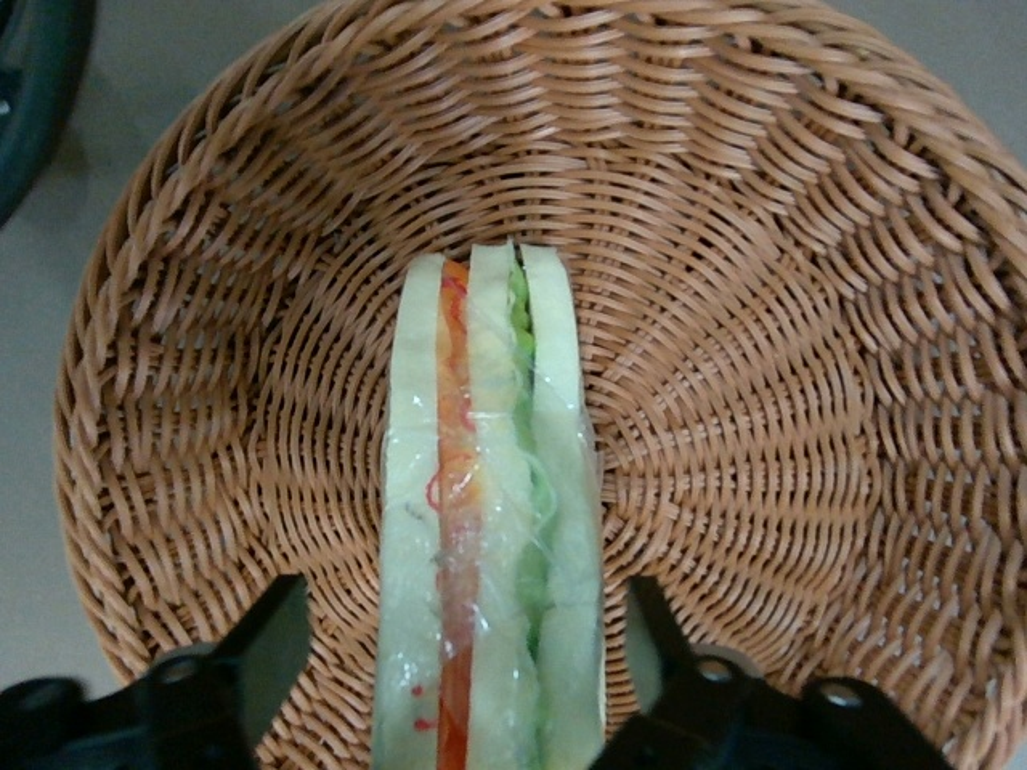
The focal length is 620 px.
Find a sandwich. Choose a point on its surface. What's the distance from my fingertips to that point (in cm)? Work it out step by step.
Where the fingertips would meet: at (471, 592), depth ≈ 16.3 cm
Sandwich: at (490, 594), depth ≈ 12.9 cm
Forward = object depth - fingertip depth = 12.9 - 16.3 = -3.4 cm
Right of the fingertips ≈ 0.6 cm
Down from the fingertips ≈ -1.1 cm
Straight-line distance = √(forward² + right² + down²) = √((-3.4)² + 0.6² + (-1.1)²) = 3.6 cm
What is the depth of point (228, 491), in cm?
22.0
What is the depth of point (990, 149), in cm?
15.0
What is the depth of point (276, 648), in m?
0.132
